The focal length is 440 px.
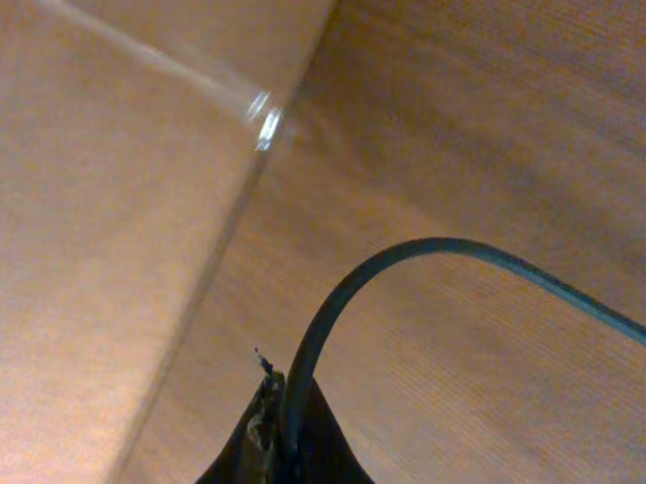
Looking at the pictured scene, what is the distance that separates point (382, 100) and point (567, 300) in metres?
0.11

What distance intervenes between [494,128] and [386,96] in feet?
0.16

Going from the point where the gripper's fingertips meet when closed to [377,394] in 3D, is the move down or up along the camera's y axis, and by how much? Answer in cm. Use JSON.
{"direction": "down", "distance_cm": 3.2}

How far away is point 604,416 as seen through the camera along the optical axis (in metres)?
0.15

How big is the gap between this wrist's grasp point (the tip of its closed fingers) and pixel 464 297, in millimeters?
101

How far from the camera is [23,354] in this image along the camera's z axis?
172 millimetres

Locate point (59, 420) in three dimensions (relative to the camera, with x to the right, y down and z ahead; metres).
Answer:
(-0.126, 0.085, 0.200)

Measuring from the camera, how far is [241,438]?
6.7 centimetres

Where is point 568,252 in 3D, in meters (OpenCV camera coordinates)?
(0.086, 0.004, 0.157)

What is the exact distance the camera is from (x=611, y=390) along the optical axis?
5.87 inches

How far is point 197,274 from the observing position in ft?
0.74

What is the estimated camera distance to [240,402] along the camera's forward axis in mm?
226

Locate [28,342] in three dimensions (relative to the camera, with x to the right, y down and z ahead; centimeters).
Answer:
(-12.0, 4.1, 17.1)

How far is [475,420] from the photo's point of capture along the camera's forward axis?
16.9 centimetres

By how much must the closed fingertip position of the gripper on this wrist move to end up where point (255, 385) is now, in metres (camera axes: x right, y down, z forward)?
(-0.028, 0.039, 0.126)

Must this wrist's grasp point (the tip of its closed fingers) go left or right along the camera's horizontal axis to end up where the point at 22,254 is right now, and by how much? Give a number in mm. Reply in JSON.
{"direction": "left", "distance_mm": 105}

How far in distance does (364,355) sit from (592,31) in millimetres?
149

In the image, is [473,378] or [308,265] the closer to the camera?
[473,378]

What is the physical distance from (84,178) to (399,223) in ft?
0.41

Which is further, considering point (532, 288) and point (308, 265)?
point (308, 265)

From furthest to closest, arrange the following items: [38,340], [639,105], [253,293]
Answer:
[253,293] > [38,340] > [639,105]

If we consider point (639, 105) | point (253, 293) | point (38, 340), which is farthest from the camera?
point (253, 293)

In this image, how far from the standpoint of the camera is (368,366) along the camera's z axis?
7.54 inches

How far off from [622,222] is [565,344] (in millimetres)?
45

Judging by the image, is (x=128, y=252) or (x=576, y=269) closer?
(x=576, y=269)

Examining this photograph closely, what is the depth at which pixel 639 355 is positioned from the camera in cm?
14.6

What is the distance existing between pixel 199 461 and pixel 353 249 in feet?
0.49
